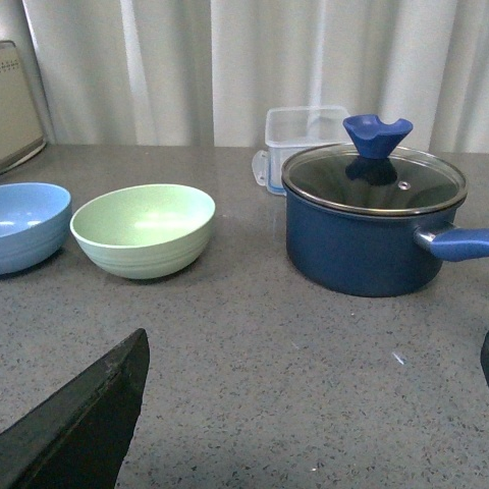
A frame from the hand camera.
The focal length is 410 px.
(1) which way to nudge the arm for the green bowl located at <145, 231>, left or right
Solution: To line up with the green bowl located at <145, 231>, the gripper must shift left.
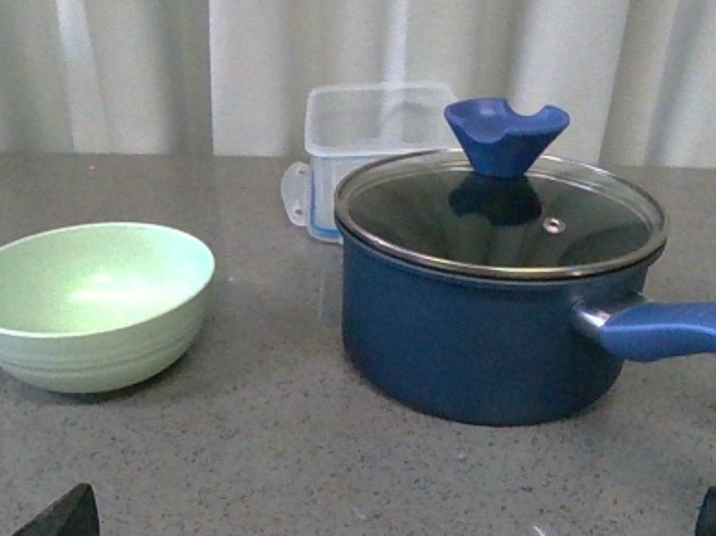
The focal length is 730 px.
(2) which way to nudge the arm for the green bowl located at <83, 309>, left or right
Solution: To line up with the green bowl located at <83, 309>, the gripper must shift left.
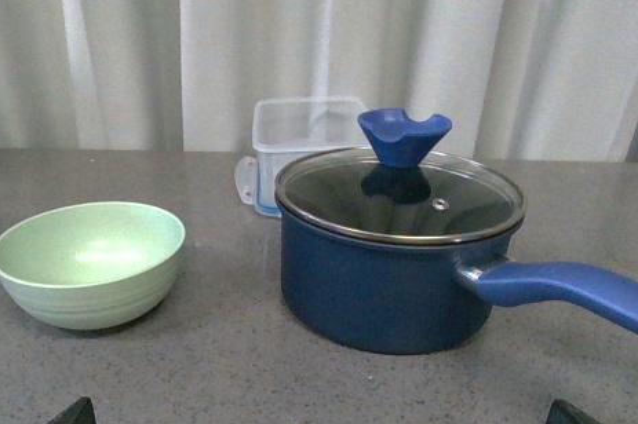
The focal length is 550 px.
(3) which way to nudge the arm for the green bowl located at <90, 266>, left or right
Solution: To line up with the green bowl located at <90, 266>, the gripper must shift left.
